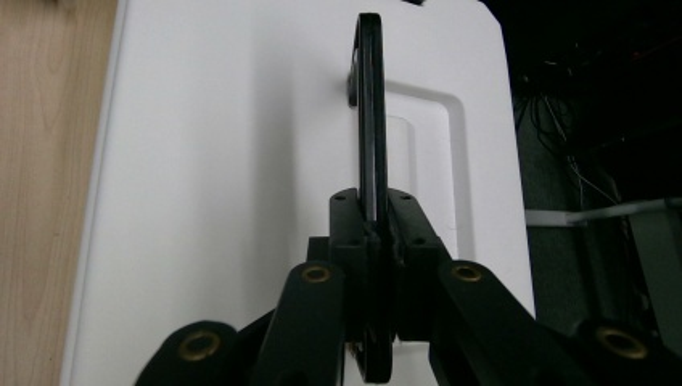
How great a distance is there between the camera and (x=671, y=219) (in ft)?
3.80

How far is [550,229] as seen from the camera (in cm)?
144.1

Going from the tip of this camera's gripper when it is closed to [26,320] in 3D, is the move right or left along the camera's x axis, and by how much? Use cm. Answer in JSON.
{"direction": "left", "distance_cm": 22.8}

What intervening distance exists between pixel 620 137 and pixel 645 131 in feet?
0.29

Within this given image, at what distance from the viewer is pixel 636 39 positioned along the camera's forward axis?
1.36 meters

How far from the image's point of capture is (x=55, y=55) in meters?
0.28

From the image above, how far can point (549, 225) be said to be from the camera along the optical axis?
1432mm

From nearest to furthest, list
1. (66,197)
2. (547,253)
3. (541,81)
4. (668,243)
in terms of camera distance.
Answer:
1. (66,197)
2. (668,243)
3. (547,253)
4. (541,81)

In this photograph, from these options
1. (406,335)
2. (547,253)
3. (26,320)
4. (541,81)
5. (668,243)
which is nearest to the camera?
(406,335)

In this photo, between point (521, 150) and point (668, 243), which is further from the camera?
point (521, 150)

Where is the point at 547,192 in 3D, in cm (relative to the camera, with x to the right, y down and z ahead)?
(89.4, -0.2, 150.0)

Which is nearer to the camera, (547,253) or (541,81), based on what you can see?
(547,253)

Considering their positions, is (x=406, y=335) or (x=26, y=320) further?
(x=26, y=320)

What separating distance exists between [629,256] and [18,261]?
6.997ft

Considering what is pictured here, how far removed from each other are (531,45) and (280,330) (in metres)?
1.65

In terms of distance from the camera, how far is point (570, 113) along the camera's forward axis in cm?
169.5

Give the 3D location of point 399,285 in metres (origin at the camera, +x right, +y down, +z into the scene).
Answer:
(0.013, 0.020, 0.077)

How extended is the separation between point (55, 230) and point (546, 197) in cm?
164.2

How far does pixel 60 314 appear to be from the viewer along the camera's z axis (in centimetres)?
25.1

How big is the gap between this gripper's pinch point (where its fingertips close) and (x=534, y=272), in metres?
1.48

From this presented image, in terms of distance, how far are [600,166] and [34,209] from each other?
2.04m

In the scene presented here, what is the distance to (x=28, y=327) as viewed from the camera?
24.3 centimetres

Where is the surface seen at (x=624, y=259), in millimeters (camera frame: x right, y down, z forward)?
(1336, 315, 1629)

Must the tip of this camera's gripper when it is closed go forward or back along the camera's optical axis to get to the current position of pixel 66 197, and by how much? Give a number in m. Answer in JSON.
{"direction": "forward", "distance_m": 0.155}

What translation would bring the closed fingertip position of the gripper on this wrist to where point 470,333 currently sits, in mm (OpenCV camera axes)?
(13, 17, -55)

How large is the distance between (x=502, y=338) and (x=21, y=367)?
0.32 m

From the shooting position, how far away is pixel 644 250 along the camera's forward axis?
123.3 centimetres
